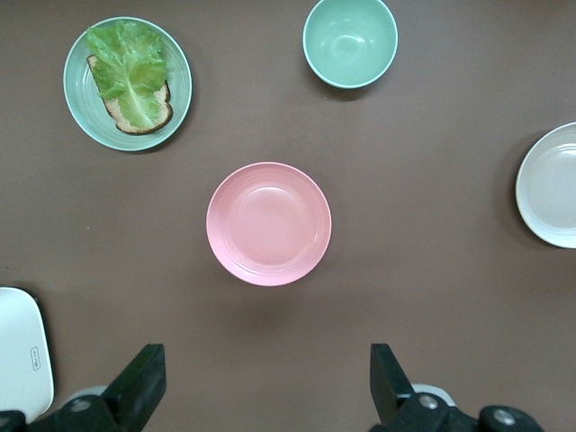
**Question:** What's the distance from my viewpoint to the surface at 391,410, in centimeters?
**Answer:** ~11.6 cm

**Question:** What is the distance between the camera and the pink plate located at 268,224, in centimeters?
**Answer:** ~57.2 cm

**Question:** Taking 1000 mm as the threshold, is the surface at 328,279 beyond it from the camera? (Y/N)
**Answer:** N

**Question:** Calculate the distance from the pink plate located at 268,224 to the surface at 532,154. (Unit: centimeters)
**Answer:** ~42.4 cm

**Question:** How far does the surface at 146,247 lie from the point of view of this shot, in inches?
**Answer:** ~23.0 in

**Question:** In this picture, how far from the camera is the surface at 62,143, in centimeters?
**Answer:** ~56.8 cm

